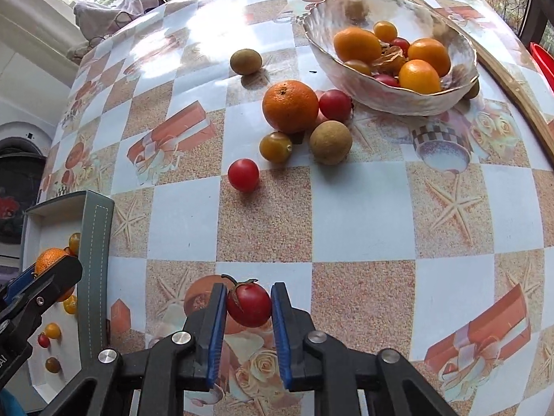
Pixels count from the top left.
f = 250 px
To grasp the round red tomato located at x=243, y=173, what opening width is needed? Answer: approximately 2.1 cm
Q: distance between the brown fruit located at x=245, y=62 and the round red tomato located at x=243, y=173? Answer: approximately 10.6 cm
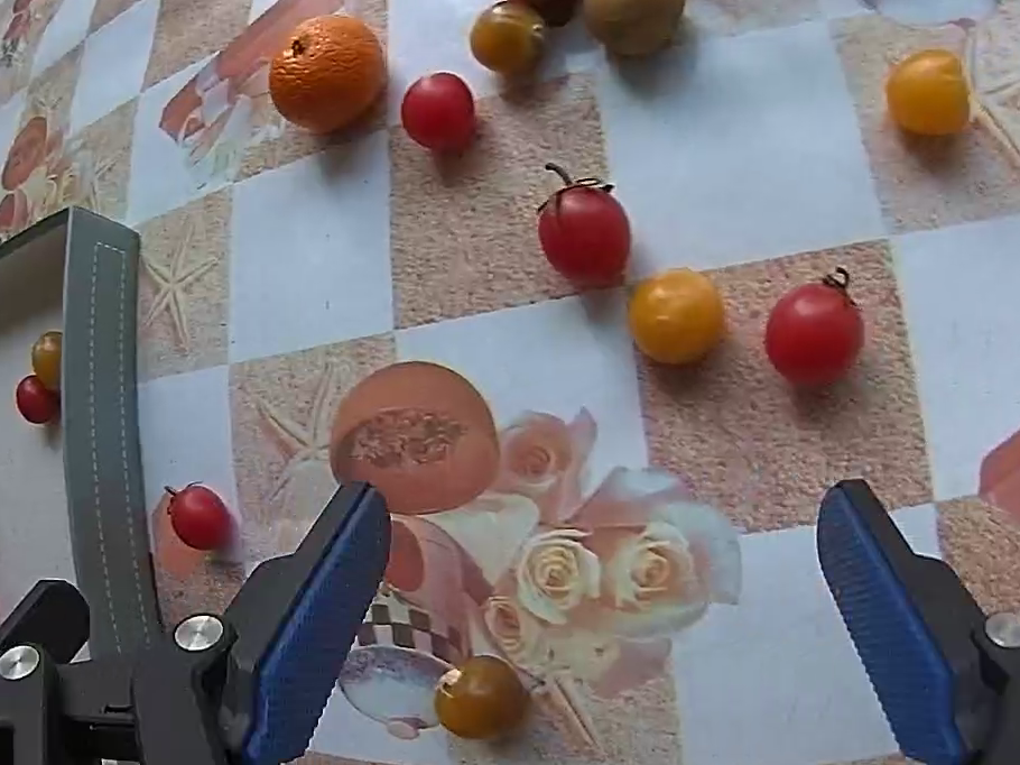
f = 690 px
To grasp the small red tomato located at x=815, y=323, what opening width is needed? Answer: approximately 2.2 cm
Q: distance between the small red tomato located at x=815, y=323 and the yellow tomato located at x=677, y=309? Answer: approximately 3.0 cm
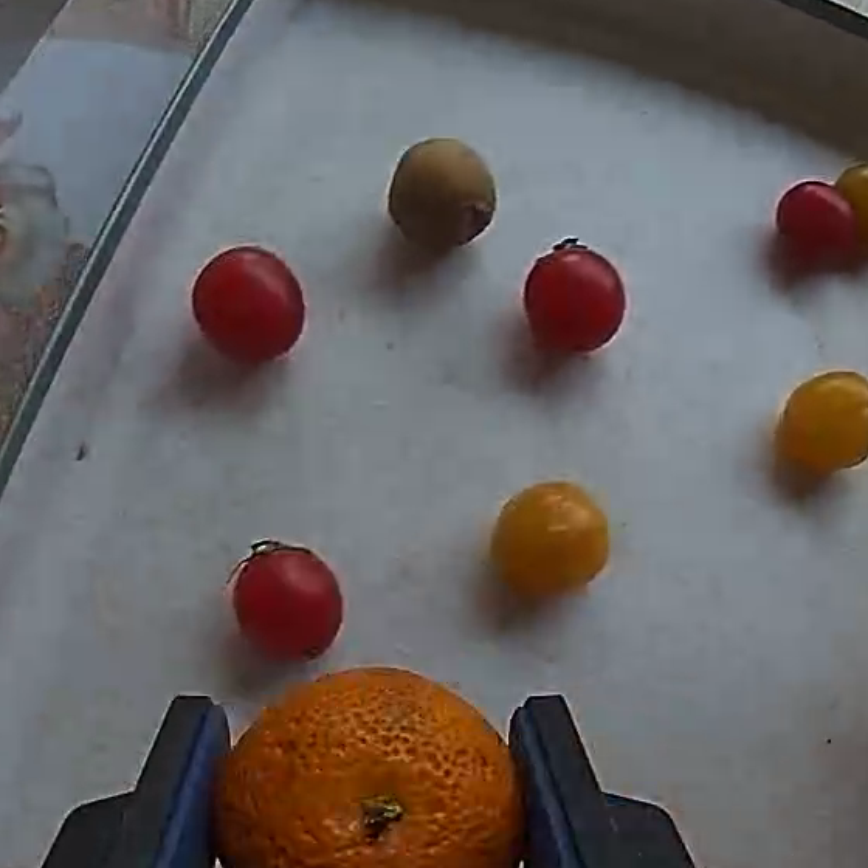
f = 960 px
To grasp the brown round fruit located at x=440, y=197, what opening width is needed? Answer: approximately 2.3 cm
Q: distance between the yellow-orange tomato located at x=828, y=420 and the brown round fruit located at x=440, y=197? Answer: approximately 9.5 cm
